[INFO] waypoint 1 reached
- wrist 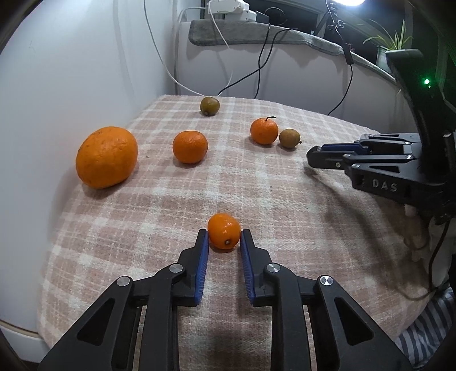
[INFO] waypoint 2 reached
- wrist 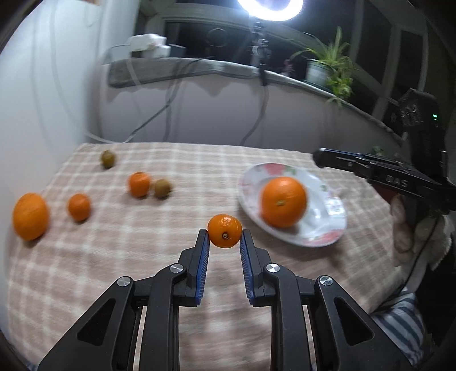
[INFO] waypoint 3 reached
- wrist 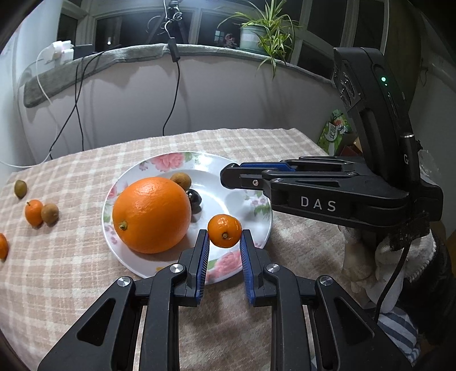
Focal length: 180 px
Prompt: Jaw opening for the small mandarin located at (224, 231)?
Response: The small mandarin located at (224, 231): about 2.3 centimetres.

